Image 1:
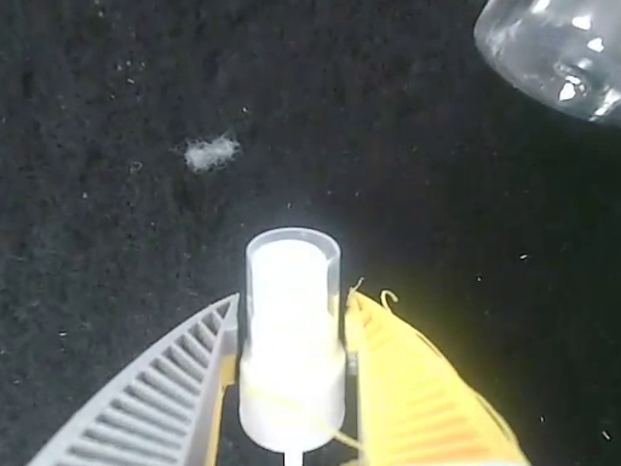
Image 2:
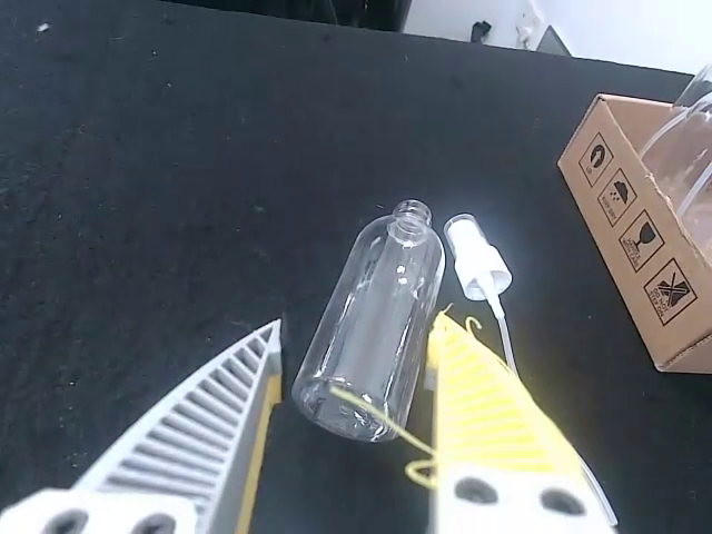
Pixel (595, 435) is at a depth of twenty-two centimetres.
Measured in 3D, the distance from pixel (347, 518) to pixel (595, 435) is twelve centimetres.
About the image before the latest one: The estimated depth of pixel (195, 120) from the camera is fourteen centimetres.
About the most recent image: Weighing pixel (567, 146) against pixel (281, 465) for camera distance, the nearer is pixel (281, 465).
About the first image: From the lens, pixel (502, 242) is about fourteen centimetres away.
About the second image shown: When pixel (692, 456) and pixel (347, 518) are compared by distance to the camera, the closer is pixel (347, 518).
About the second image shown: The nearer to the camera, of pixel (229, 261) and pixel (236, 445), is pixel (236, 445).
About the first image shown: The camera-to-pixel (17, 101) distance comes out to fourteen centimetres.
